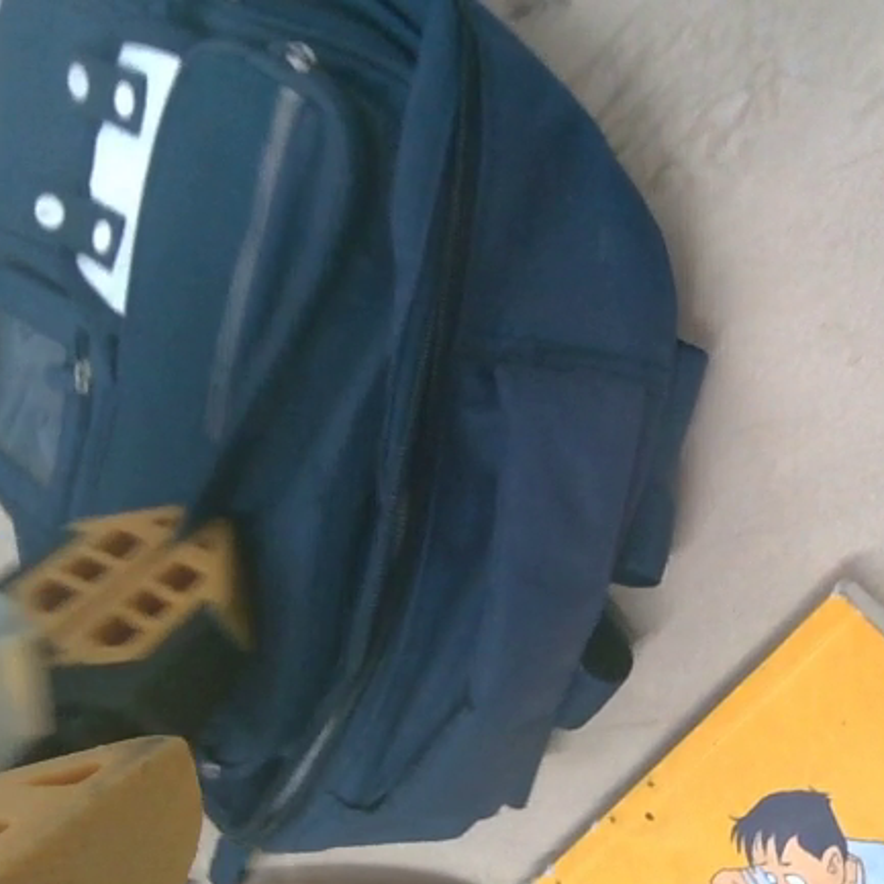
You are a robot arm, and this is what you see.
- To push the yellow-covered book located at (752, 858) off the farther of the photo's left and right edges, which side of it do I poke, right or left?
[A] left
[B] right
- [B]
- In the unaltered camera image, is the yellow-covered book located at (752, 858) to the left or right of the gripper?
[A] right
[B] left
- [A]
